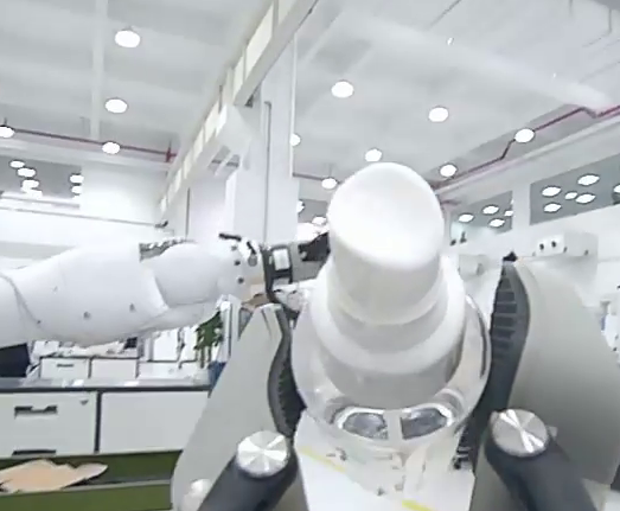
[INFO] nearer of the spot at pixel (119,185) and the spot at pixel (165,46): the spot at pixel (165,46)
[INFO] the spot at pixel (382,50) / the spot at pixel (470,211) distance: 230 centimetres
[INFO] additional distance the spot at pixel (470,211) beyond the spot at pixel (146,285): 586 centimetres
[INFO] nearer to lens (the spot at pixel (94,407) / the spot at pixel (377,38)): the spot at pixel (94,407)
[INFO] the spot at pixel (382,50) z distance from camera: 509 centimetres
